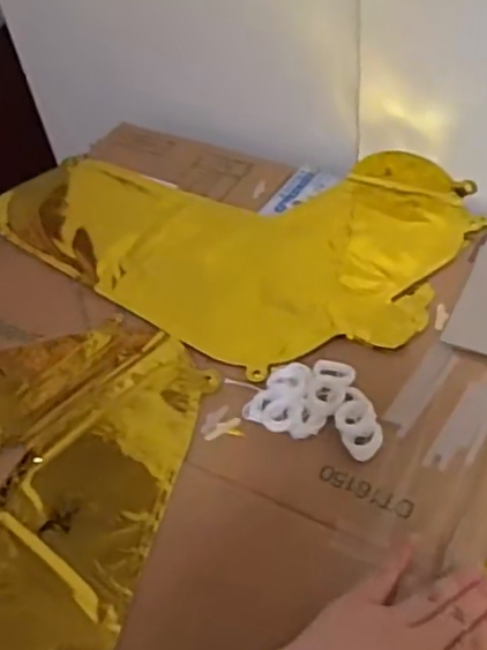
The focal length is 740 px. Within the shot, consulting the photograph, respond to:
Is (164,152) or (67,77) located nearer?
(164,152)

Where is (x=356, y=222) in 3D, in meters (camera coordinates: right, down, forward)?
(0.099, -0.090, 0.661)

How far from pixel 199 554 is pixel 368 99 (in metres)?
0.402

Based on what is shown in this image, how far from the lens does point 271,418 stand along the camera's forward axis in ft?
1.667

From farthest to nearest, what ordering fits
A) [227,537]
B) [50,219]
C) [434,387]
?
[50,219] > [434,387] > [227,537]

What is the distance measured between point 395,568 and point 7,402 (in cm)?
30.5

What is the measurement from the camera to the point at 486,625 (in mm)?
402

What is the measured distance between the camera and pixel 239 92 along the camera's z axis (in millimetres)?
916

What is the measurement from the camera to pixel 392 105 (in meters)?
0.636

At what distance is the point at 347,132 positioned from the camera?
681 mm

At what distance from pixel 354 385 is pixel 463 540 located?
0.134m

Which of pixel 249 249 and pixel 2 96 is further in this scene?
pixel 2 96

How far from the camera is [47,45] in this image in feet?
3.048

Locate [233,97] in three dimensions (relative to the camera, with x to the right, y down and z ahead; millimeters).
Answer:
(-12, -274, 921)

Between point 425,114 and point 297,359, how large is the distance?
0.243 m

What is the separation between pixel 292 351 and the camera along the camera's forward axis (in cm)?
55.4

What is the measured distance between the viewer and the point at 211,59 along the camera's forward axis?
921 millimetres

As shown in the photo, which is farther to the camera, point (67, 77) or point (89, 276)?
point (67, 77)

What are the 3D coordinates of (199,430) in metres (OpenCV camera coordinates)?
(-0.031, 0.074, 0.517)

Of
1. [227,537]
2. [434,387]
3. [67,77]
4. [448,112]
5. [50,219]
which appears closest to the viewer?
[227,537]

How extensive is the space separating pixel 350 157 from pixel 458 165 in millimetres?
105

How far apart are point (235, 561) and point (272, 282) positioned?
24.3cm

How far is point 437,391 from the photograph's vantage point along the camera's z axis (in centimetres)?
51.7
